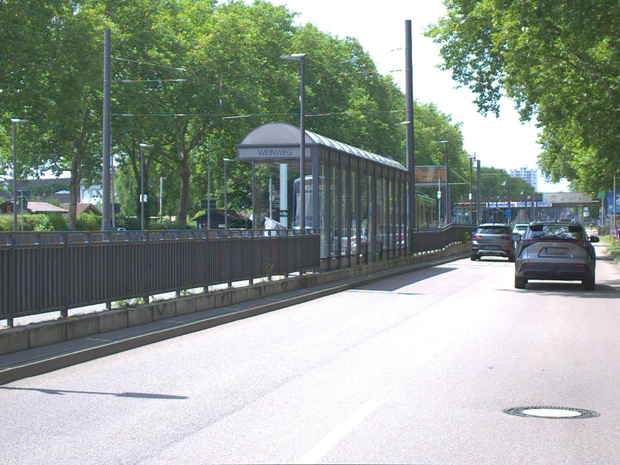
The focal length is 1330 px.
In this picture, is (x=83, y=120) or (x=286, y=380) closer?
(x=286, y=380)

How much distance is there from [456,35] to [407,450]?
57634mm

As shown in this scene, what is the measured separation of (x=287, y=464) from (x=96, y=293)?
748 centimetres

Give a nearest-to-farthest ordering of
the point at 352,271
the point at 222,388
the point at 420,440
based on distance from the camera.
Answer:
the point at 420,440
the point at 222,388
the point at 352,271

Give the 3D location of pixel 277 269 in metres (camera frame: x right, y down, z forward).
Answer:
(-0.60, 0.67, 24.12)

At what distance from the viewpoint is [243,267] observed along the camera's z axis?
21807mm

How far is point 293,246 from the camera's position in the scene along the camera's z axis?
1005 inches

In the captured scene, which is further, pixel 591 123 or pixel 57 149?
pixel 57 149

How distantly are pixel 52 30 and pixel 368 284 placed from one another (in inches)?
1605

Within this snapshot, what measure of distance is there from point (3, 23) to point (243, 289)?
43.6 m

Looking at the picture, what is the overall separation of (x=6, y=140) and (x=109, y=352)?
58.2 metres

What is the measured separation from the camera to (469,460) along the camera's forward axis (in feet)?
28.6

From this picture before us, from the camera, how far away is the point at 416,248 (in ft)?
144

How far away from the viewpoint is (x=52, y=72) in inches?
2494

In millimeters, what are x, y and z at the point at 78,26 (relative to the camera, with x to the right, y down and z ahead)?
(-10943, -9679, 62884)

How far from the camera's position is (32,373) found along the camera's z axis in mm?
12023

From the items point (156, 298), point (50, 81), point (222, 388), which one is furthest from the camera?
point (50, 81)

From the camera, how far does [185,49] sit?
7825cm

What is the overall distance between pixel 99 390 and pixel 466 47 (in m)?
54.8

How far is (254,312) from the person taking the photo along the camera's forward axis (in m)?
20.1

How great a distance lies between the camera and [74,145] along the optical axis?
7704 cm

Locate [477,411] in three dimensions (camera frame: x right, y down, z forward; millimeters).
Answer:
(1375, 1454, 10873)

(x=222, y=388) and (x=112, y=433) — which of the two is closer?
(x=112, y=433)
